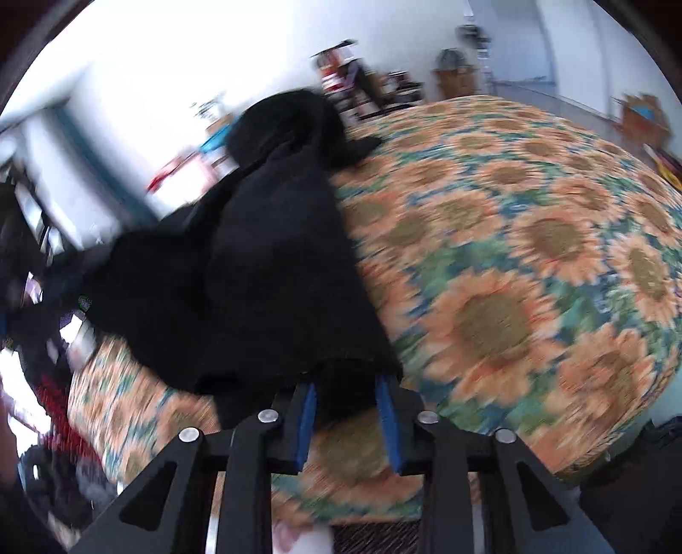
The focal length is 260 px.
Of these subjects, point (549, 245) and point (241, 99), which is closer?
point (549, 245)

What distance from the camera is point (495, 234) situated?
0.15 meters

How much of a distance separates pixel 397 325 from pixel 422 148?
24.3 cm

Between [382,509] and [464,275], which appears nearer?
[382,509]

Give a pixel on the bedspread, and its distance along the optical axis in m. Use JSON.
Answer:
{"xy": [511, 277], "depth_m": 0.131}

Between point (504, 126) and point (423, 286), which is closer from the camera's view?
point (423, 286)

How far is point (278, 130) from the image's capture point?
0.34m

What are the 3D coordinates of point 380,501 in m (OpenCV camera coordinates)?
(0.017, 0.096, 0.095)

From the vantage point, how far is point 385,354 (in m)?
0.12

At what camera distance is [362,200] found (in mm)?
239

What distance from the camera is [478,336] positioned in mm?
122

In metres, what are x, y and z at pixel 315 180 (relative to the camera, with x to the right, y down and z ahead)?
(-0.027, -0.115, 0.237)

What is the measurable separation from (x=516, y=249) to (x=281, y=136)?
35.7 cm

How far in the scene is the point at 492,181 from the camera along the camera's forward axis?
0.19 meters

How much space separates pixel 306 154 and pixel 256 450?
318mm

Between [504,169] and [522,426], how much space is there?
0.727 ft

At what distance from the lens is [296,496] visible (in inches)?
4.28

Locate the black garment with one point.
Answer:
(255, 264)

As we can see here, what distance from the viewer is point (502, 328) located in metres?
0.12
